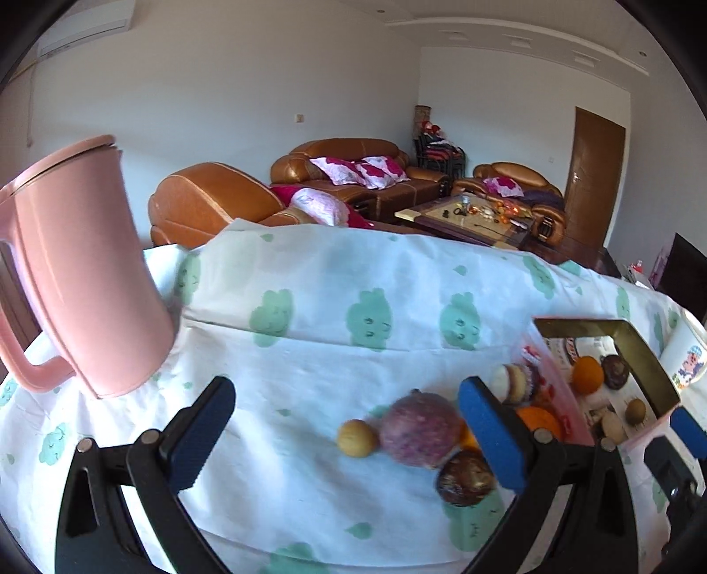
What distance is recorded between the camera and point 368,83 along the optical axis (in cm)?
264.1

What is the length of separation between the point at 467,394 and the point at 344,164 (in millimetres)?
2456

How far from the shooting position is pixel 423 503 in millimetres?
129

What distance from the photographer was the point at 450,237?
141.5cm

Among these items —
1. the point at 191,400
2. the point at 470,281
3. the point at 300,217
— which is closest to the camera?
the point at 191,400

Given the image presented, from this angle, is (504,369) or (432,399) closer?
(432,399)

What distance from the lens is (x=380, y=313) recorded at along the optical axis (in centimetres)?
26.6

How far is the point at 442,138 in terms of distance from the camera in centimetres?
337.2

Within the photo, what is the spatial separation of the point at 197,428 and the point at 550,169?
4.537m

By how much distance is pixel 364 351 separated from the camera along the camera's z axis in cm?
24.0

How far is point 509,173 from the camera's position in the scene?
9.683ft

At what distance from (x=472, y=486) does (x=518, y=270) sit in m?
0.235

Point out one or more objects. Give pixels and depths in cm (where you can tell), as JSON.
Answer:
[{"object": "small cake", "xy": [508, 382], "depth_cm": 17.4}, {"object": "pink lidded jug", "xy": [74, 283]}, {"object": "small yellow fruit", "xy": [356, 438], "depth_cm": 15.4}, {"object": "pink tin box", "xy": [649, 353]}, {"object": "purple passion fruit", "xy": [417, 431], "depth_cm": 13.7}, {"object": "dark wrinkled fruit", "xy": [464, 481], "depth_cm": 11.8}]

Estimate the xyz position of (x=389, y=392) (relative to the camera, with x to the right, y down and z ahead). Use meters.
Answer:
(0.035, 0.071, 0.203)

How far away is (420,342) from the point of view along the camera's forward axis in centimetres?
24.7

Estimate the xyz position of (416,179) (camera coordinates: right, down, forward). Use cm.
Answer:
(87.9, -151.3, 300.8)

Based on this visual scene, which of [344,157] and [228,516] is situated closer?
[228,516]

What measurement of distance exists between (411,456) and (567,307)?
0.258 m
